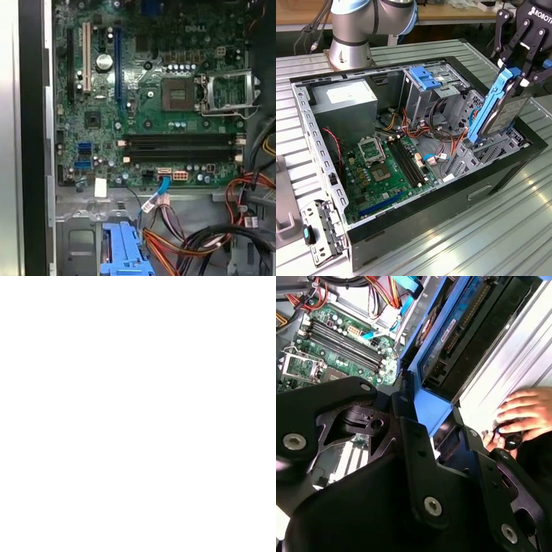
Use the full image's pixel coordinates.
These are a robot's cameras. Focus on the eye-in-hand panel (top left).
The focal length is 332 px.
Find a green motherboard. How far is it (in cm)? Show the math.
Pixel: (151, 85)
Opposite edges: (150, 16), (150, 186)
Span in pixels = 186 - 16 = 170 px
Actual span ~ 21.8 cm
Depth = focal length * actual span / span in pixels = 332 * 21.8 / 170 = 42.6 cm
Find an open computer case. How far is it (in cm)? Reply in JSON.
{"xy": [35, 143], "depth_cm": 27.8}
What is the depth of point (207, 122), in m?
0.426
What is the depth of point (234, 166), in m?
0.430
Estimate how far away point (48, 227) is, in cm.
28.6
